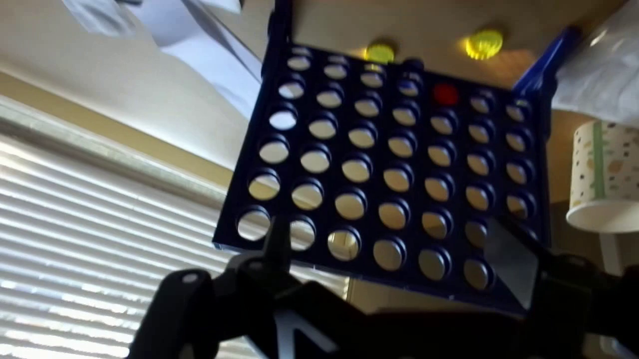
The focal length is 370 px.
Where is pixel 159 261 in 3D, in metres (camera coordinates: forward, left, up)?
(0.681, 0.304, -0.148)

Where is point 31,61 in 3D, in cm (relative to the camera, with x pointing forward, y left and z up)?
(54.4, 43.2, 18.0)

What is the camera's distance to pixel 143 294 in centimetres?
65.7

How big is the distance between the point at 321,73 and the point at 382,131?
78 mm

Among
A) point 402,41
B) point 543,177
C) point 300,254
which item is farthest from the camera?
point 402,41

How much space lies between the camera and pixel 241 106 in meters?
0.548

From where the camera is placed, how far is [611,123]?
1.352 ft

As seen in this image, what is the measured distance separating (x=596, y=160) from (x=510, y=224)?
0.346 metres

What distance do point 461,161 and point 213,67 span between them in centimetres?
33.2

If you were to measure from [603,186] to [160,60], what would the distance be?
0.545 metres

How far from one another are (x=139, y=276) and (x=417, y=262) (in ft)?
1.855

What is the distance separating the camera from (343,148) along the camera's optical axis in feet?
1.001

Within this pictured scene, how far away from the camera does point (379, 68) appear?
0.341 meters

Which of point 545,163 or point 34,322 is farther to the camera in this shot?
point 34,322

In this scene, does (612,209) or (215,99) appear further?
(215,99)

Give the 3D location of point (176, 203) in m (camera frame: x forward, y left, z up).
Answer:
(0.722, 0.287, -0.042)

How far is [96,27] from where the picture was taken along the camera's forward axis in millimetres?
401

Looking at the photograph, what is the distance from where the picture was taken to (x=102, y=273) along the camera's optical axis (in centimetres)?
62.9

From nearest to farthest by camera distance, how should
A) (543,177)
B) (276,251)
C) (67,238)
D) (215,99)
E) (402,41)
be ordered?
(276,251) → (543,177) → (402,41) → (215,99) → (67,238)

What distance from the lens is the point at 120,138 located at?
0.670 meters

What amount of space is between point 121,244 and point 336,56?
53.8cm

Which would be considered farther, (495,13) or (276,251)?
(495,13)

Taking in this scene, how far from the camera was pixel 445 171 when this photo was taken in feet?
1.012
